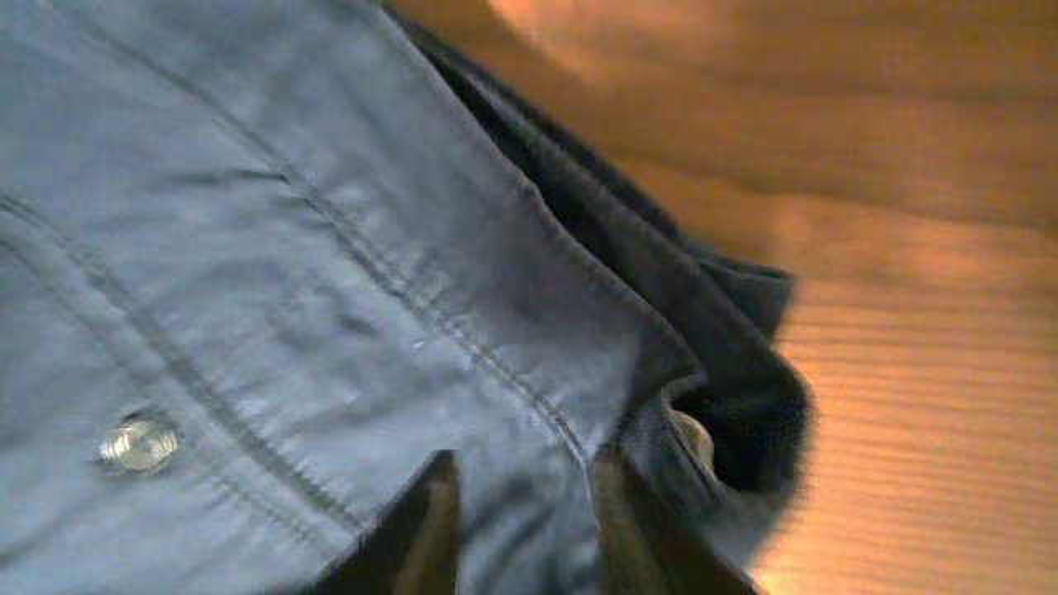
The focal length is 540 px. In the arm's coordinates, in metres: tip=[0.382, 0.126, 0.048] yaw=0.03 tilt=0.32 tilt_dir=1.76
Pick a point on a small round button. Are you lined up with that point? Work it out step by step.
Small round button: at (144, 428)
Spot straight below the gripper: (534, 407)
Gap right in the picture ≈ -0.113 m
Gap up in the picture ≈ -0.012 m
Picture right, in the arm's axes = (cos(yaw), sin(yaw)) = (cos(0.03), sin(0.03)) = (1.000, 0.030)
Picture up, in the arm's axes = (-sin(yaw), cos(yaw)) = (-0.030, 1.000)
Move = gap right × picture right + gap up × picture up = -0.113 × (1.000, 0.030) + (-0.012) × (-0.030, 1.000) = (-0.113, -0.015) m
New position = tip + move = (0.382, 0.126) + (-0.113, -0.015) = (0.269, 0.111) m
Length of the move = √((-0.113)² + (-0.015)²) = 0.114 m
Lined up (within 0.02 m)? 0.114 ≥ 0.02, so no
